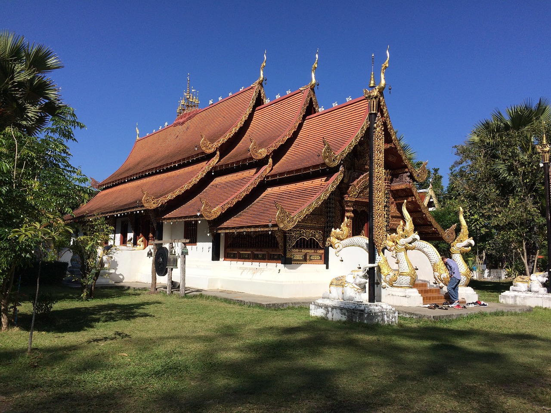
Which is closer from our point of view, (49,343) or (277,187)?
(49,343)

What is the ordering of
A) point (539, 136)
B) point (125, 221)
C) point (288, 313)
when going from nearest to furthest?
point (288, 313)
point (539, 136)
point (125, 221)

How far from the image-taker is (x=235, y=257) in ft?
46.1

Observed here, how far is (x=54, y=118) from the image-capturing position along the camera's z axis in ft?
24.5

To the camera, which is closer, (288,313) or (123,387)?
(123,387)

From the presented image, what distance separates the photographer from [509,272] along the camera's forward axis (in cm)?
2184

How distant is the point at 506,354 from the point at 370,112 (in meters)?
5.02

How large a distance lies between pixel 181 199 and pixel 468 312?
396 inches

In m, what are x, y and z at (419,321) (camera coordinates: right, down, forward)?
(2.92, 2.32, 9.18)

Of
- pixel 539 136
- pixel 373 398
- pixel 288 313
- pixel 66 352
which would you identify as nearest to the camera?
pixel 373 398

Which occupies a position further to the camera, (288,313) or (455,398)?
(288,313)

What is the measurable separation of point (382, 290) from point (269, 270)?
10.4ft

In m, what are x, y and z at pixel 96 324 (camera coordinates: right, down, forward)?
(-3.26, 2.15, 8.26)

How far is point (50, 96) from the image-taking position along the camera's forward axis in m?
12.6

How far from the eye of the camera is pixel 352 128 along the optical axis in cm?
1336

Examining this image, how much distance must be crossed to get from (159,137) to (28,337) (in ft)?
56.3

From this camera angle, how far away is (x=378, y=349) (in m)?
6.56

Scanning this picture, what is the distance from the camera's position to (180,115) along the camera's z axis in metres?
25.2

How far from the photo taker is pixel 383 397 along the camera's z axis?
4.49 meters

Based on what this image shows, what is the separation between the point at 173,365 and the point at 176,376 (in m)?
0.43

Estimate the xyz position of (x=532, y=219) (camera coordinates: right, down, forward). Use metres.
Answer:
(8.64, 0.44, 15.27)

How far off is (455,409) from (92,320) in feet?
22.4

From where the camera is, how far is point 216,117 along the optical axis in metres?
18.9
